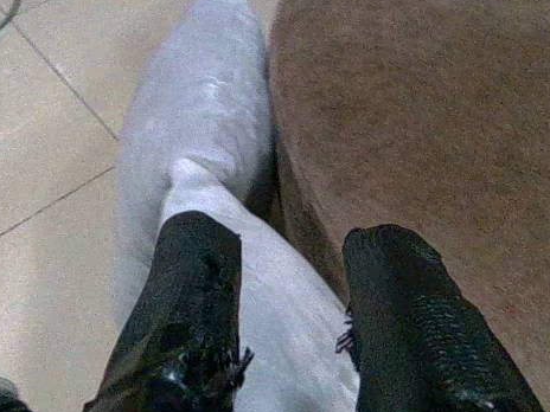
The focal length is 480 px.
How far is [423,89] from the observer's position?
0.900 ft

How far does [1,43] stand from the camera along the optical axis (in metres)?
0.999

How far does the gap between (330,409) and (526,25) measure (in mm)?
248

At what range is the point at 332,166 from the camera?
26.9cm

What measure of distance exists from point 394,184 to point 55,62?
0.908 m

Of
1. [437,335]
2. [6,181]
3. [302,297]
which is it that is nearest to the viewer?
[437,335]

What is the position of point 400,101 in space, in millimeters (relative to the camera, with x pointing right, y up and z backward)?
(71, 60, -275)

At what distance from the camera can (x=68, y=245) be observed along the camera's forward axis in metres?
0.702

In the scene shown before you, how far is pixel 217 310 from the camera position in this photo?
0.070 m

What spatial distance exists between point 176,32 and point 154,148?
0.425 feet

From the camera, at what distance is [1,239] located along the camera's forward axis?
71.5 cm

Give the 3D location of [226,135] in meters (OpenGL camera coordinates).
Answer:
(-0.032, 0.047, -0.319)

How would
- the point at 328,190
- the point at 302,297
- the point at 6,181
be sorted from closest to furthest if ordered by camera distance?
the point at 302,297 < the point at 328,190 < the point at 6,181

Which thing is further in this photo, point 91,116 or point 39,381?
point 91,116

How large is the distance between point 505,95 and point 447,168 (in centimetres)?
5.7

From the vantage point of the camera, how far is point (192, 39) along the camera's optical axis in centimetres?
37.7

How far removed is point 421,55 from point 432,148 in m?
0.072

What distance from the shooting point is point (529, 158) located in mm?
237

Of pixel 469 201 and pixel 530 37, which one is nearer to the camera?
pixel 469 201

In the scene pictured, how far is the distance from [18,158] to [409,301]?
2.873ft

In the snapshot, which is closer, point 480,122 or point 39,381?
point 480,122

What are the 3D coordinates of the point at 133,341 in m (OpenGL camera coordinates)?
(-0.019, -0.018, -0.063)

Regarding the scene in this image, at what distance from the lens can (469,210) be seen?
0.753ft
